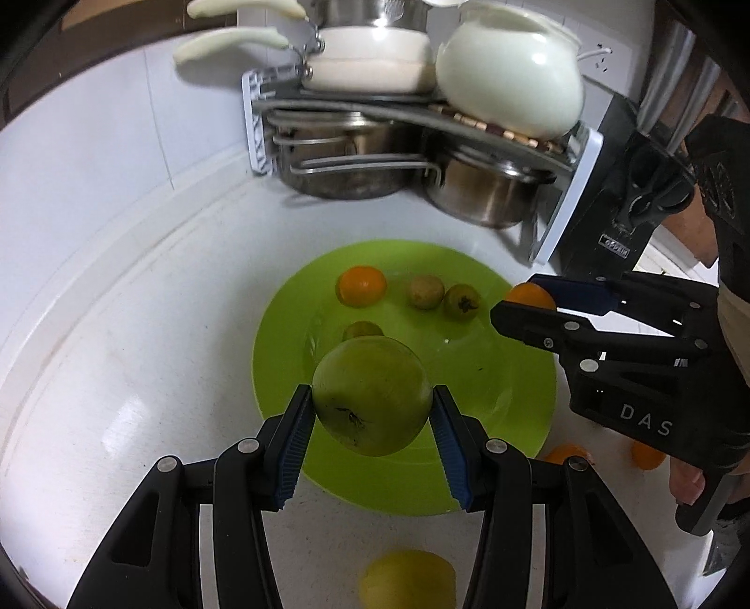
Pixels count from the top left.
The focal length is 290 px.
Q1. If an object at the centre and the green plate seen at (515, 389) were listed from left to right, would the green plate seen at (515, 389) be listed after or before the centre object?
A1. After.

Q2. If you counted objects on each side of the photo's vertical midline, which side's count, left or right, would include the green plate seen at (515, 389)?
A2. Right.

